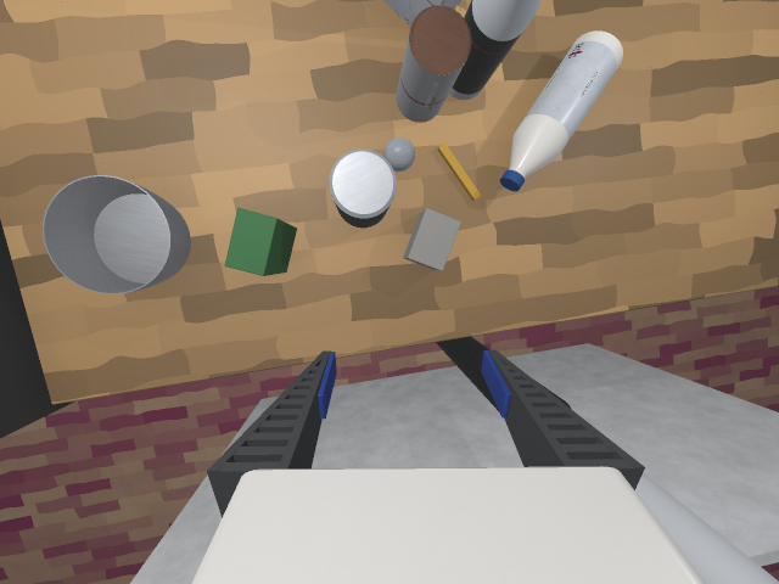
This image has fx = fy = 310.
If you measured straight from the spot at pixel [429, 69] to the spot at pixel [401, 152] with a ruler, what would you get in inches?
around 3.8 in

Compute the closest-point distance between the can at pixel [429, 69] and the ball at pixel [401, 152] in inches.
around 1.4 in

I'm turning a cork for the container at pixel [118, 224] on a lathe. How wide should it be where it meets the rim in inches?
around 5.3 in

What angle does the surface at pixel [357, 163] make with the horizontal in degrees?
around 0°

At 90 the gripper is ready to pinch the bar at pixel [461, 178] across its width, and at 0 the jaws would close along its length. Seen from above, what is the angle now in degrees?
around 53°

